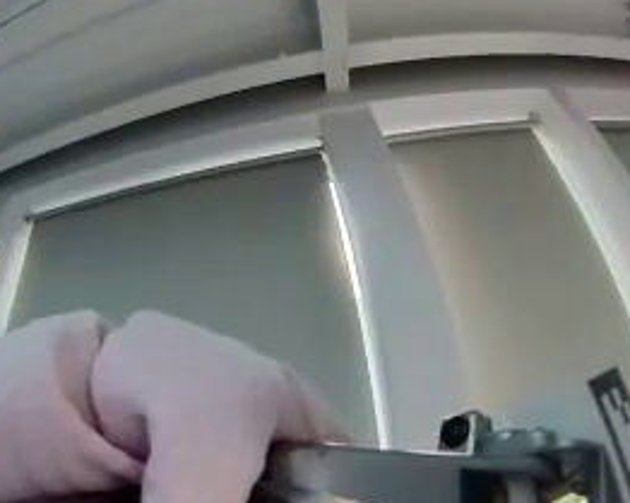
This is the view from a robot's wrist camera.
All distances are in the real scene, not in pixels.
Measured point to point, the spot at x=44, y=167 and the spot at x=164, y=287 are 3 feet apart.
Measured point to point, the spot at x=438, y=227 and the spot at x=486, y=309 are 1 foot apart.
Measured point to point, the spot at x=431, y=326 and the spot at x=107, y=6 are 6 feet apart.
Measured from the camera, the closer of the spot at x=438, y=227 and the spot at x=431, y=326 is the spot at x=431, y=326.
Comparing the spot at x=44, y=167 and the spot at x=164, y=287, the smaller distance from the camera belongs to the spot at x=164, y=287.
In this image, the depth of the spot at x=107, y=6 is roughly 4 feet.
